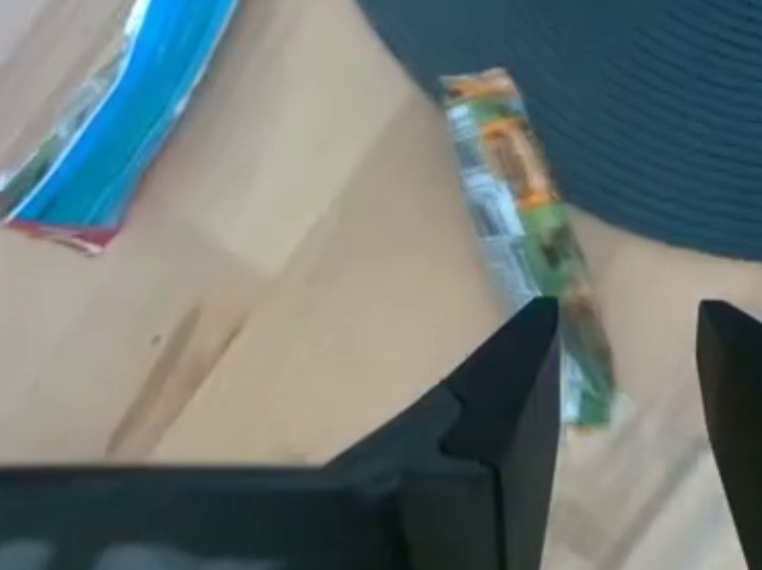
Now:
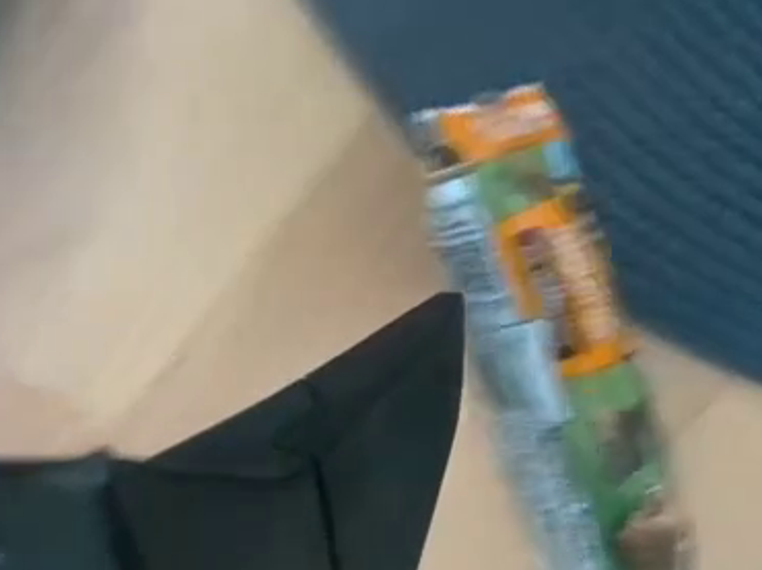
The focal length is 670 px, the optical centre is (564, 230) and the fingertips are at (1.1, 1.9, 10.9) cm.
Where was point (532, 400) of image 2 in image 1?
[504, 221]
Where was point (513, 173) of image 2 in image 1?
[489, 104]
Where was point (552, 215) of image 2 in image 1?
[511, 126]
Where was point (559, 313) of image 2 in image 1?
[516, 175]
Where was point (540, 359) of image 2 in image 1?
[507, 202]
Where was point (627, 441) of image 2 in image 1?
[557, 245]
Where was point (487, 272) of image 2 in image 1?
[478, 153]
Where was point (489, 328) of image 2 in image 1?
[479, 183]
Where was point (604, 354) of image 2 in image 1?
[540, 197]
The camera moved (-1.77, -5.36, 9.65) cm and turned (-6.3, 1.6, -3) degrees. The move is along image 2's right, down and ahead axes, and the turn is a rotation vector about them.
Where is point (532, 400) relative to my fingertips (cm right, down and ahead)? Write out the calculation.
In image 1: (504, 221)
Lens distortion: small
Without the rotation = (504, 221) rotated by (6.3, -1.6, 3) degrees = (487, 143)
Shift in y = 143 - 400 = -257 px
Pixels from centre = 143 - 230 = -87 px
Depth = (focal length * move down - pixels from centre * move ahead) / shift = (670 * (-5.36) - (-87) * 9.65) / (-257) = (-3591.2 - (-839.55)) / (-257) = -2751.65 / (-257) = 10.7 cm
Right of the camera = (x - centre x) * depth / focal length = (532 - 564) * 10.7 / 670 = -0.5 cm
Down from the camera = (y - centre y) * depth / focal length = (400 - 230) * 10.7 / 670 = 2.7 cm
From the fingertips = (right, down, depth) - fingertips = (-0.5, 2.7, 10.7) - (1.1, 1.9, 10.9) = (-1.6, 0.8, -0.2) cm
Would closing now pinch that exact spot? yes
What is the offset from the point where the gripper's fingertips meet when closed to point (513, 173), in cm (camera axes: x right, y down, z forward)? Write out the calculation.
In image 1: (489, 104)
Lens distortion: small
Without the rotation = (489, 104) rotated by (6.3, -1.6, 3) degrees = (477, 21)
Shift in y = 21 - 173 = -152 px
Pixels from centre = 21 - 230 = -209 px
Depth = (focal length * move down - pixels from centre * move ahead) / shift = (670 * (-5.36) - (-209) * 9.65) / (-152) = (-3591.2 - (-2016.85)) / (-152) = -1574.35 / (-152) = 10.4 cm
Right of the camera = (x - centre x) * depth / focal length = (513 - 564) * 10.4 / 670 = -0.8 cm
Down from the camera = (y - centre y) * depth / focal length = (173 - 230) * 10.4 / 670 = -0.9 cm
From the fingertips = (right, down, depth) - fingertips = (-0.8, -0.9, 10.4) - (1.1, 1.9, 10.9) = (-1.9, -2.8, -0.5) cm
Would closing now pinch that exact spot? no
